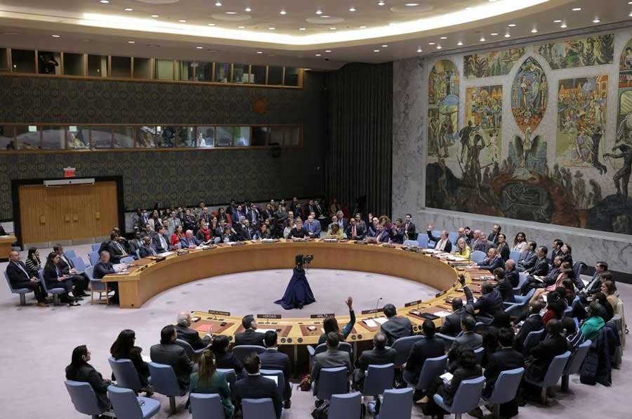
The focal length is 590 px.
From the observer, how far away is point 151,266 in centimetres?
1212

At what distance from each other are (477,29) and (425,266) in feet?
18.7

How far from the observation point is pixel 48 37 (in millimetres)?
16078

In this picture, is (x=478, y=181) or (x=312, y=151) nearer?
(x=478, y=181)

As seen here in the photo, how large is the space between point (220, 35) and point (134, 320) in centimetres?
919

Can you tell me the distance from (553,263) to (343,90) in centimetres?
1238

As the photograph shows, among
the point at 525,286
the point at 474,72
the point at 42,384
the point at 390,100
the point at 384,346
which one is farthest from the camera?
the point at 390,100

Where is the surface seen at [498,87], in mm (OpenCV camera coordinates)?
(4988, -3335, 16234)

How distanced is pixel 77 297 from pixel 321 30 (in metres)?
9.71

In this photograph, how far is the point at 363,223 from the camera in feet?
54.0

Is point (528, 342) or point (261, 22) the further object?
point (261, 22)

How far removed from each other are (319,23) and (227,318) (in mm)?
9609

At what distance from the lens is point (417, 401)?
713 centimetres

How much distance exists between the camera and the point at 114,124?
18828 millimetres

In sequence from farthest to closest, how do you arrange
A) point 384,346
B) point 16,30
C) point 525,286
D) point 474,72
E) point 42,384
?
point 474,72
point 16,30
point 525,286
point 42,384
point 384,346

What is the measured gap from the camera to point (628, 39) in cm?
1307

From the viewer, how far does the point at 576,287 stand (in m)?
10.7

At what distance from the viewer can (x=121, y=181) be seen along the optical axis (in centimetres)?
1919

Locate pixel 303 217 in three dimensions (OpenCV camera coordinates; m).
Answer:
(-0.47, 0.29, 21.45)

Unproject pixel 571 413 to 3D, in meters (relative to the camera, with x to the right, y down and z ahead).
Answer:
(3.03, 2.42, 7.03)

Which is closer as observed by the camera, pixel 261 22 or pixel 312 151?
pixel 261 22

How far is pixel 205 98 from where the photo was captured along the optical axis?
20.6 meters

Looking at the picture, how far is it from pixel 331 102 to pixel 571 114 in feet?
34.1
